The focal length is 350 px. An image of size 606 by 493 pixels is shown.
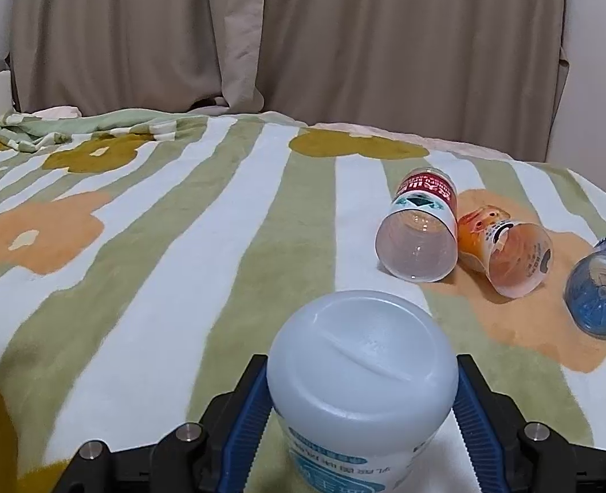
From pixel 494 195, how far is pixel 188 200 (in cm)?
35.7

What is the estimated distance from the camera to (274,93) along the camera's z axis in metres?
0.996

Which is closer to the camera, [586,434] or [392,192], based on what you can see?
[586,434]

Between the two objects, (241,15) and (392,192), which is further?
(241,15)

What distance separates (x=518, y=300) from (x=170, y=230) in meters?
0.305

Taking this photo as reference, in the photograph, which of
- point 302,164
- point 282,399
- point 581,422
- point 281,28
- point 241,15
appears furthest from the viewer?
point 281,28

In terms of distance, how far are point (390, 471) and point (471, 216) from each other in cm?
21.4

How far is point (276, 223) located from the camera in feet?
1.099

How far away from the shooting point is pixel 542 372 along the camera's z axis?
0.156m

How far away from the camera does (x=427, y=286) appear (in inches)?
9.52

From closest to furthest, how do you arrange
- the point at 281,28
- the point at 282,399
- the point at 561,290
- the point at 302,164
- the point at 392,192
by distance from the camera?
the point at 282,399
the point at 561,290
the point at 392,192
the point at 302,164
the point at 281,28

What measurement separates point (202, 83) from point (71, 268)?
0.795m

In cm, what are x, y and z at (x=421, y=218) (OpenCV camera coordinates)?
(8.0, -2.0, 23.5)

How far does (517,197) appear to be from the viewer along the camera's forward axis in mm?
390

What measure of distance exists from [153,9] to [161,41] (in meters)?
0.126

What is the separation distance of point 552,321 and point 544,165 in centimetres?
40.7

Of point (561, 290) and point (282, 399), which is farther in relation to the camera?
point (561, 290)

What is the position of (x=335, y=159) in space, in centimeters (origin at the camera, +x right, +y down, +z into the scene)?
(4.3, -11.9, 48.0)

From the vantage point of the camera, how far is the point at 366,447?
0.083 m

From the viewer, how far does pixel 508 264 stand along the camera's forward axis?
220 millimetres

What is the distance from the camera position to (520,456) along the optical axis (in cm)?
6.1

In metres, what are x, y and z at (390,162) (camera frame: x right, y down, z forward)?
(0.116, -0.115, 0.468)

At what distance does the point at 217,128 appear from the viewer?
25.64 inches
